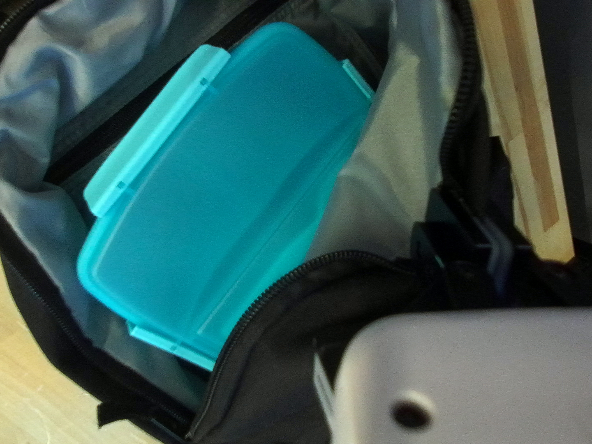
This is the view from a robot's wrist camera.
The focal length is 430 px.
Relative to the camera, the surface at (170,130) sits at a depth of 21.7cm.
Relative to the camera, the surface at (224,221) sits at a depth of 24.3cm.
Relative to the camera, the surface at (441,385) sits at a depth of 7.5cm.
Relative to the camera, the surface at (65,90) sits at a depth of 23.7cm.
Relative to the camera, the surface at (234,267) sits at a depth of 25.2cm.
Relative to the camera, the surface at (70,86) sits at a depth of 23.6cm.
